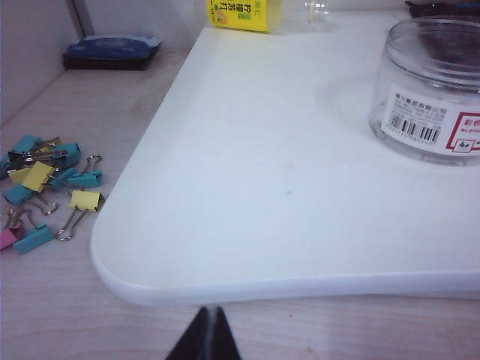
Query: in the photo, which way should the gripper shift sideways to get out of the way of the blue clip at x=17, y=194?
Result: right
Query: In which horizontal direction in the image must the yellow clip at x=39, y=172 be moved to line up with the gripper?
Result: right
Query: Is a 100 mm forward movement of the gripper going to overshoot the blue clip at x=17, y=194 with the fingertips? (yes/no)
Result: No
